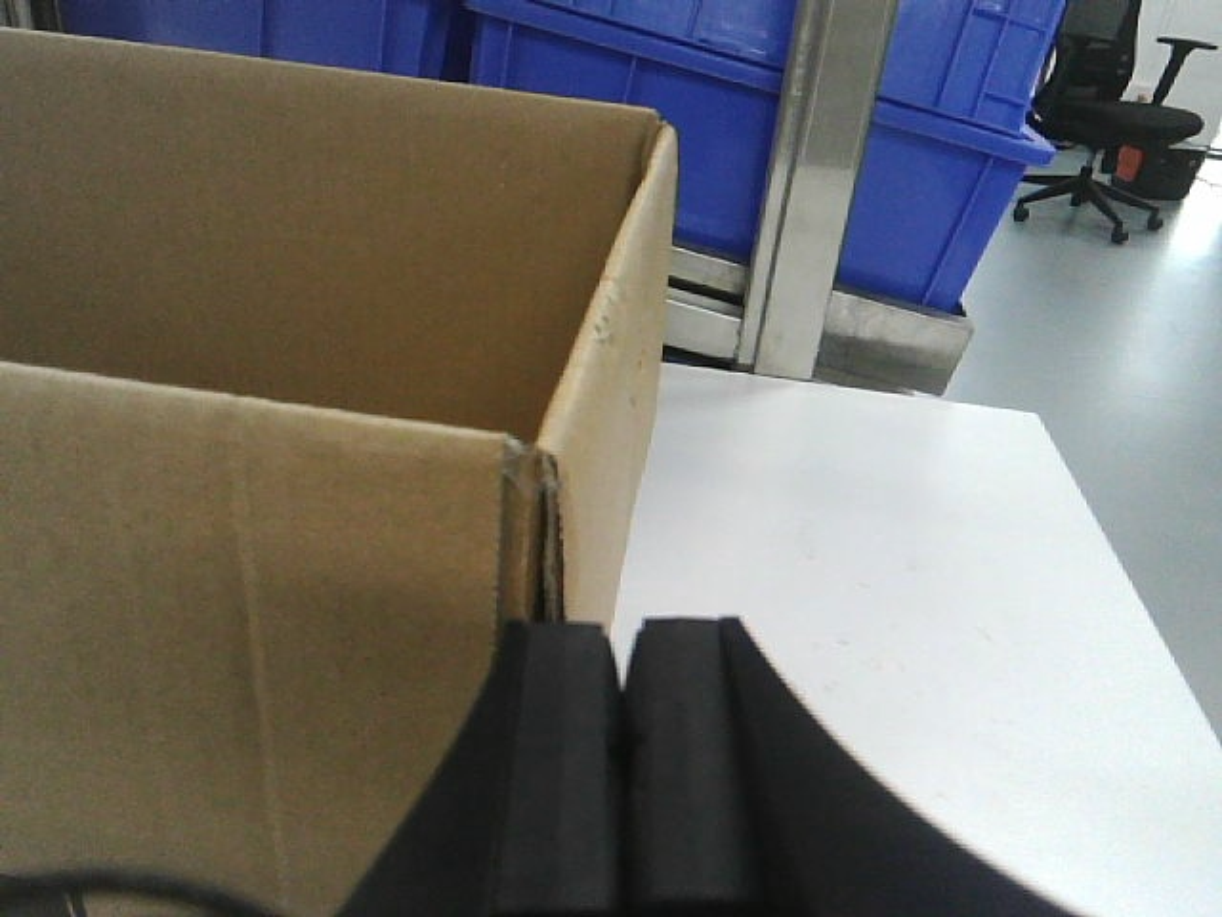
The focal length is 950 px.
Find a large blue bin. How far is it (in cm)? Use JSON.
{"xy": [940, 176], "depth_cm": 75.9}
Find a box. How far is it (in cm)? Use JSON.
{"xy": [329, 377], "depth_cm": 46.1}
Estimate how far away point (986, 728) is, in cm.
47.3
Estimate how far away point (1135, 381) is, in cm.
268.8
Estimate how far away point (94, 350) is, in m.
0.462
